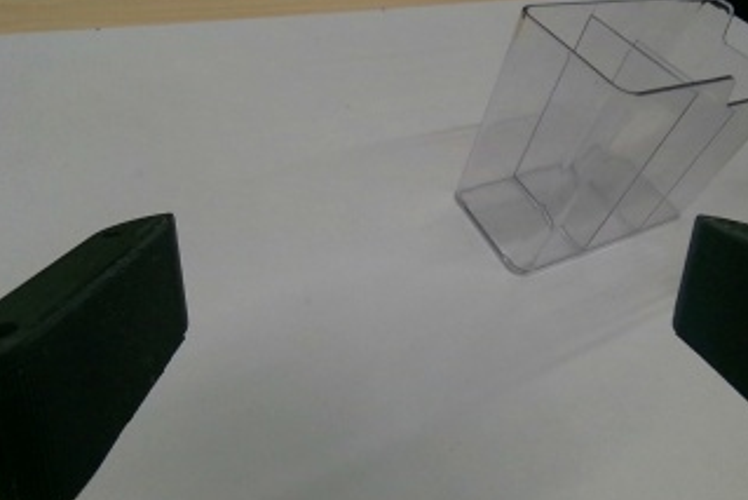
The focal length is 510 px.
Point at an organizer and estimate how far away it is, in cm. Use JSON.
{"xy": [631, 102], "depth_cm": 17.1}
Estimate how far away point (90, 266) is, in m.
0.073
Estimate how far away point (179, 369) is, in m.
0.182
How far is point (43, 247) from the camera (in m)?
0.205
